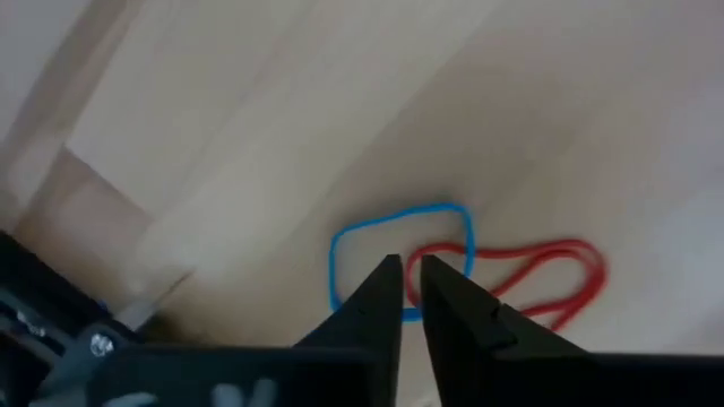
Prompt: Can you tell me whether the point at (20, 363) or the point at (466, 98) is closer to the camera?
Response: The point at (466, 98).

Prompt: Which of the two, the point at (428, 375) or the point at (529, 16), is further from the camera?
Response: The point at (428, 375).

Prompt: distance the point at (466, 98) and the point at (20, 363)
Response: 21.8 cm.

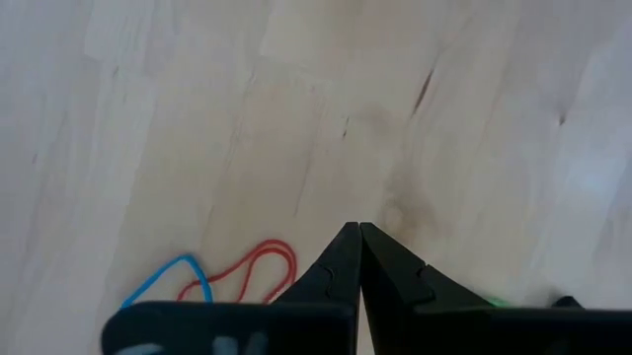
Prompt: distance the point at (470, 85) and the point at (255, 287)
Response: 17.5 cm.

